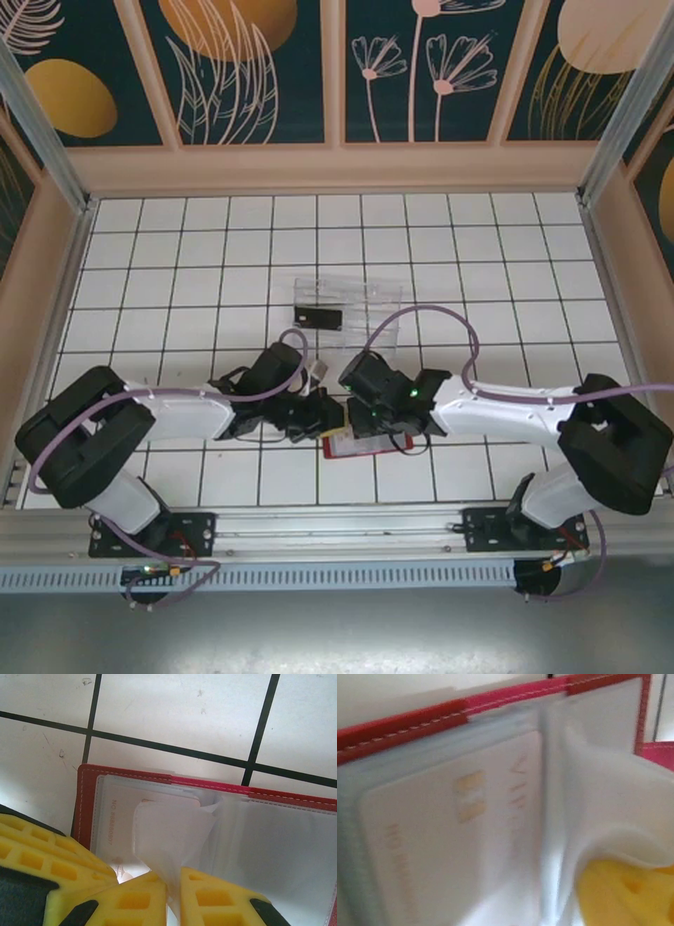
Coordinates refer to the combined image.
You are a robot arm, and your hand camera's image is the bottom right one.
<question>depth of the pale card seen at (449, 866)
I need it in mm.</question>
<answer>93 mm.</answer>
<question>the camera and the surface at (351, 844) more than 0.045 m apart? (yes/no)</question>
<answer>Yes.</answer>
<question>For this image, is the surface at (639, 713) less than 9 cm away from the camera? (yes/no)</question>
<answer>No.</answer>
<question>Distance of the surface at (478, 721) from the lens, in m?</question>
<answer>That's 0.098 m.</answer>
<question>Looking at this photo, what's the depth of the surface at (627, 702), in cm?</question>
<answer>It's about 15.2 cm away.</answer>
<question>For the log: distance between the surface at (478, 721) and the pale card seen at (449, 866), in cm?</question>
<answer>3.8 cm or so.</answer>
